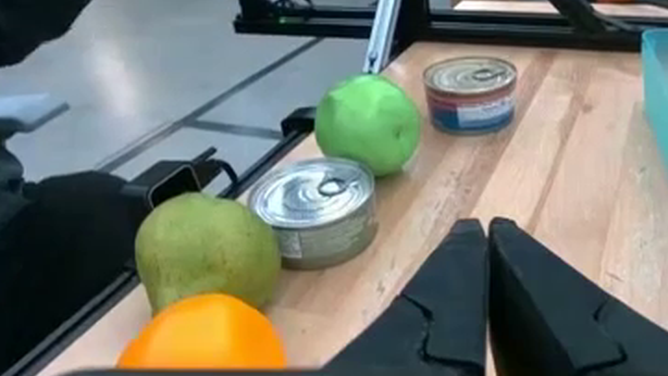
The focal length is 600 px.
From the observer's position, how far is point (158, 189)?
0.420m

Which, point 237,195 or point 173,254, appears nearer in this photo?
point 173,254

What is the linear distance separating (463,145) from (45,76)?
3.282 metres

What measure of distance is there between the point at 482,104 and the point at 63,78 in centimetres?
317.1

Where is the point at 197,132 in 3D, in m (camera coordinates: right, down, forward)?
(-0.544, -0.230, 2.526)

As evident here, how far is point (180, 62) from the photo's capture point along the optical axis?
3249 millimetres

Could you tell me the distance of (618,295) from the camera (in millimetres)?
329

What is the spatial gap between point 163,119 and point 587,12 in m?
2.241

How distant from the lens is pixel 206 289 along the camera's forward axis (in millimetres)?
335

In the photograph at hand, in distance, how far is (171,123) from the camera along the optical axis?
2.588m

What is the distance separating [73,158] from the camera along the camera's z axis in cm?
244.8

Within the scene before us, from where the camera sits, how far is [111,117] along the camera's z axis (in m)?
2.736

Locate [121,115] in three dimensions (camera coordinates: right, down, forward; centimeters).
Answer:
(-91.0, -32.0, 274.2)

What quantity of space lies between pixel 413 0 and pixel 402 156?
1.108 feet

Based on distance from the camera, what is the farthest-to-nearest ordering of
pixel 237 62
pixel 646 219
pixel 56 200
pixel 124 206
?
pixel 237 62 > pixel 56 200 > pixel 124 206 > pixel 646 219

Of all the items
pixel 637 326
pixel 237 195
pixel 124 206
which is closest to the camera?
pixel 637 326

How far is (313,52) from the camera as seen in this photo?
10.406 feet

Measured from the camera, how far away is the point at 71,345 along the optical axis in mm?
380

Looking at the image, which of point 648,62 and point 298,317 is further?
point 648,62

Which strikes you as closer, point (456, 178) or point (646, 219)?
point (646, 219)

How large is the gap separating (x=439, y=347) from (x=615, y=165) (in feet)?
1.420

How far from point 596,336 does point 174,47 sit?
3.632 metres

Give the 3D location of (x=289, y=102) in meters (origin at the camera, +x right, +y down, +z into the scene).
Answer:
(-0.185, -0.375, 2.654)
